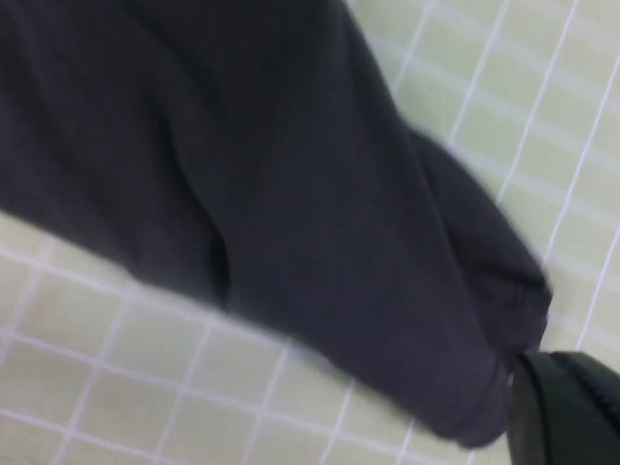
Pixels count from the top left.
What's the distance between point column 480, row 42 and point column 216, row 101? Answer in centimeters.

About 18.3 cm.

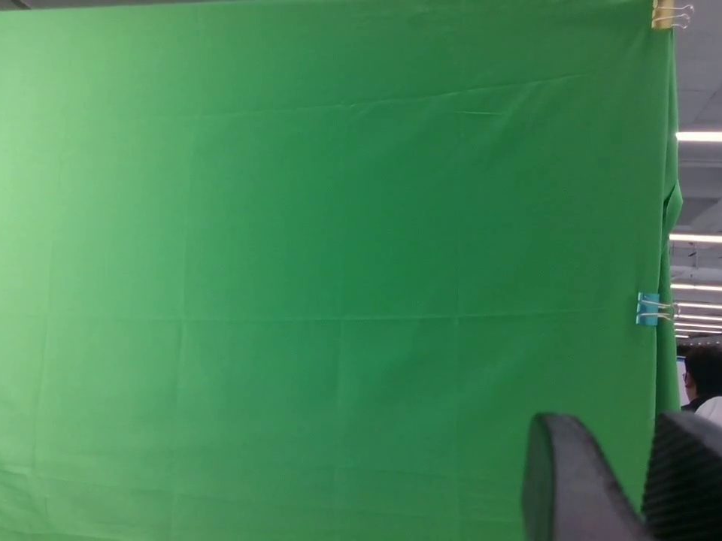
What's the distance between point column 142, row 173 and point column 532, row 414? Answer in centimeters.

About 51.1 cm.

